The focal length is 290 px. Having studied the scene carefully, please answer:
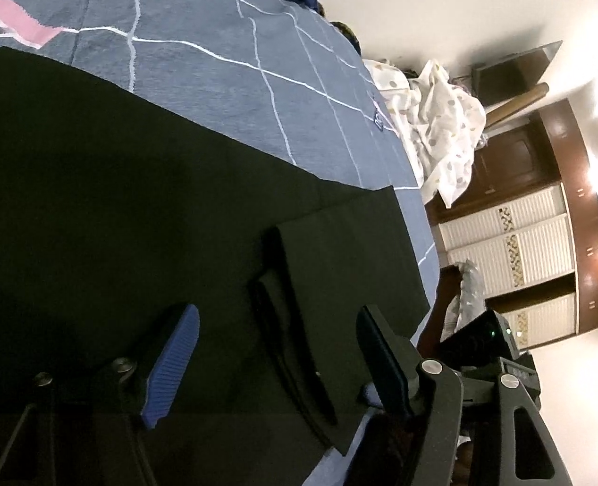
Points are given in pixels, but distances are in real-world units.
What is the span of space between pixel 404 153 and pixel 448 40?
70.5cm

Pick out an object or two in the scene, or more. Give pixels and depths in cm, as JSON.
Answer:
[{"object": "blue-grey bed cover", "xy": [198, 35], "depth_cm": 16.3}, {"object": "pants", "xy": [298, 313], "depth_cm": 15.6}, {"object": "white dotted cloth", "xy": [439, 124], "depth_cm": 91.1}]

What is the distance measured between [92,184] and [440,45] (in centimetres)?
122.8

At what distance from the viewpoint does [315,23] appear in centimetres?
40.0

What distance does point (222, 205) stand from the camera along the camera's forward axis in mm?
137

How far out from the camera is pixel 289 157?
21.6 centimetres

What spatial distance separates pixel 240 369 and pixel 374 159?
34.3cm

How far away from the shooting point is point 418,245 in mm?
475

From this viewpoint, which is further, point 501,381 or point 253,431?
point 253,431

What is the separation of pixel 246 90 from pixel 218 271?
5.60 inches

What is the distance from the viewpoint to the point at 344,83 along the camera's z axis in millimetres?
396

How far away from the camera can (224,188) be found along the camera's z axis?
13.9 centimetres

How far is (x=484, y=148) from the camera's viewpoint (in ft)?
10.881

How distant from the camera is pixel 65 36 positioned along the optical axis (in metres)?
0.082

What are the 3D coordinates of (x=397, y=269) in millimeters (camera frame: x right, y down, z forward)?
(98, 27, 277)

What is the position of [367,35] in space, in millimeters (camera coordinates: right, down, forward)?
(223, -625, 705)

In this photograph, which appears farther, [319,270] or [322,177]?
[322,177]

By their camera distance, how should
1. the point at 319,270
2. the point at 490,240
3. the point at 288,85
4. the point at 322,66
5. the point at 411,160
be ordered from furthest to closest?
the point at 490,240 > the point at 411,160 > the point at 322,66 > the point at 288,85 > the point at 319,270
